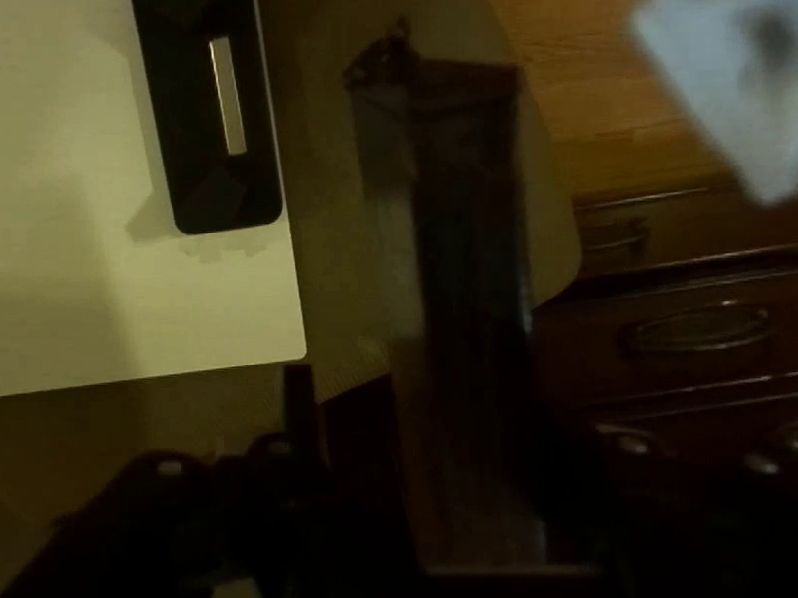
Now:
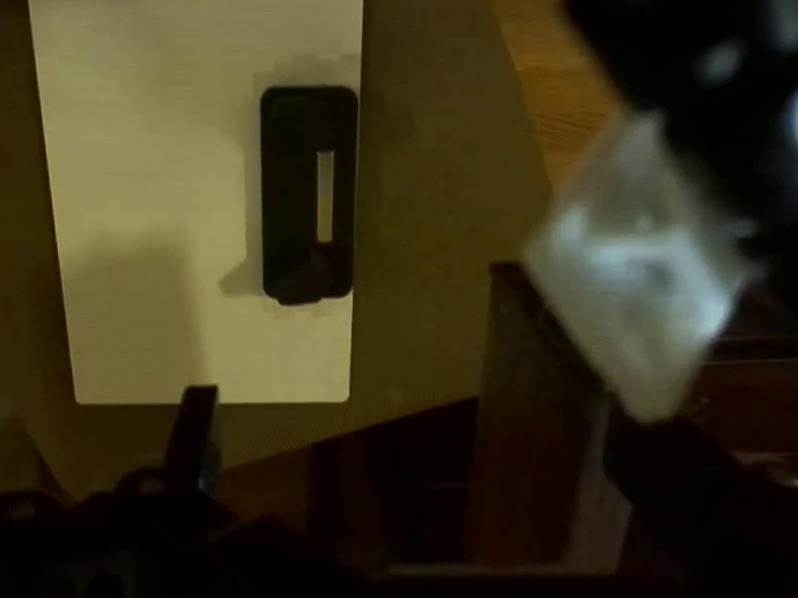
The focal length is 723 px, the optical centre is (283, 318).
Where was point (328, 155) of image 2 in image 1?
[223, 43]
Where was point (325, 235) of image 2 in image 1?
[236, 147]
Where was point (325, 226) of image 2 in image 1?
[234, 134]
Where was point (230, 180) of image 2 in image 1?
[115, 98]
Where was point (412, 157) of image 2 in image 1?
[333, 38]
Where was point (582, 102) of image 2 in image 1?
[584, 23]
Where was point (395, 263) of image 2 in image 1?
[335, 176]
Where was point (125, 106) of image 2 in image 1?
out of view
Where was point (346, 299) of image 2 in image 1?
[280, 227]
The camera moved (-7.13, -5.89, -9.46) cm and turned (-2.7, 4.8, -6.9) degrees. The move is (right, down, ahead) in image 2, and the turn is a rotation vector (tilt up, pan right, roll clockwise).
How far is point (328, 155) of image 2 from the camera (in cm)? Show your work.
Match in image 1: (223, 43)
Lens distortion: small
With the camera's turn undone = (223, 43) rotated by (2.7, -4.8, 6.9) degrees = (196, -8)
Shift in y = -8 - 155 = -163 px
Pixels from centre = -8 - 318 = -326 px
Depth = (focal length × move down - pixels from centre × move ahead) / shift = (723 × (-5.89) - (-326) × (-9.46)) / (-163) = (-4258.47 - 3083.96) / (-163) = -7342.43 / (-163) = 45.0 cm
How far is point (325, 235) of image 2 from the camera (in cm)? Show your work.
Match in image 1: (236, 147)
Lens distortion: small
With the camera's turn undone = (236, 147) rotated by (2.7, -4.8, 6.9) degrees = (197, 101)
Shift in y = 101 - 235 = -134 px
Pixels from centre = 101 - 318 = -217 px
Depth = (focal length × move down - pixels from centre × move ahead) / shift = (723 × (-5.89) - (-217) × (-9.46)) / (-134) = (-4258.47 - 2052.82) / (-134) = -6311.29 / (-134) = 47.1 cm
